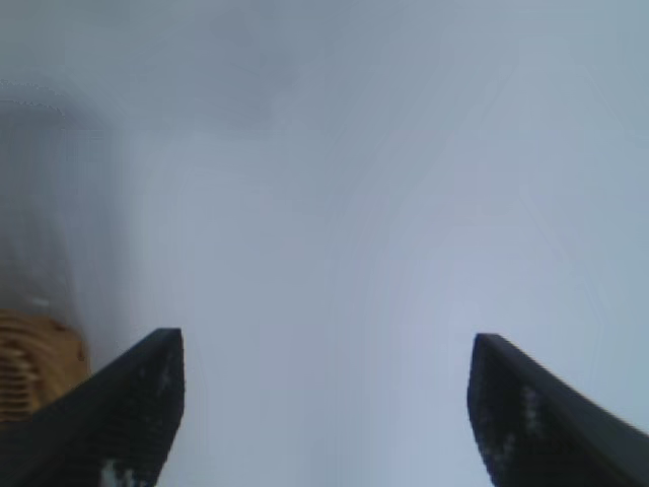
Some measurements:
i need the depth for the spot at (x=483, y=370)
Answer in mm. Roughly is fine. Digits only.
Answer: 113
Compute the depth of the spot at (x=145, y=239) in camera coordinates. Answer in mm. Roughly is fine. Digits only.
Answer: 304
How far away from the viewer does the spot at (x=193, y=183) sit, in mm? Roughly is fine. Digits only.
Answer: 301
